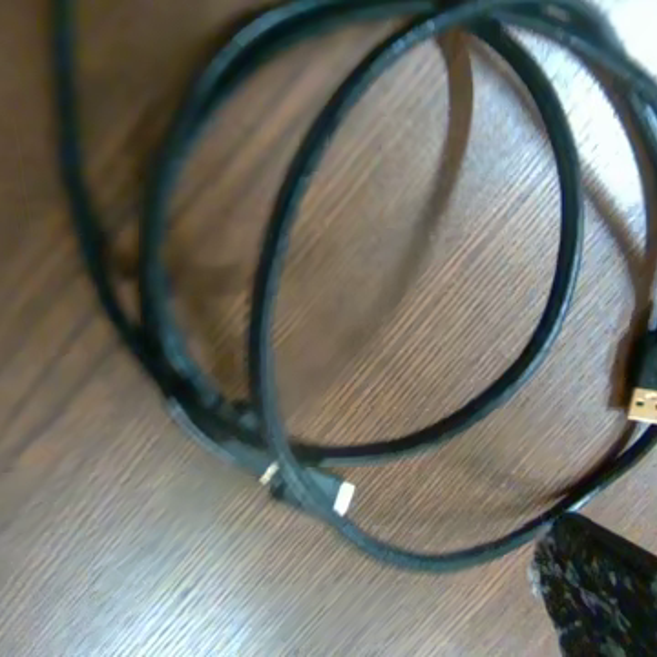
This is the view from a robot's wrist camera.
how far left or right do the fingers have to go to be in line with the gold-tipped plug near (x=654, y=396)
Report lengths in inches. Seen from the wrist camera, the gold-tipped plug near (x=654, y=396) is offset from the fingertips by 5 inches right.
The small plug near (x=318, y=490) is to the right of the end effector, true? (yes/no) Yes
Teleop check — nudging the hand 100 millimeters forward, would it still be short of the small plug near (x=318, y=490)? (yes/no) No
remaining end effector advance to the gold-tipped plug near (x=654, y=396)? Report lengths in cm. The fingertips would come level with the gold-tipped plug near (x=654, y=396) after a forward move of 10 centimeters.
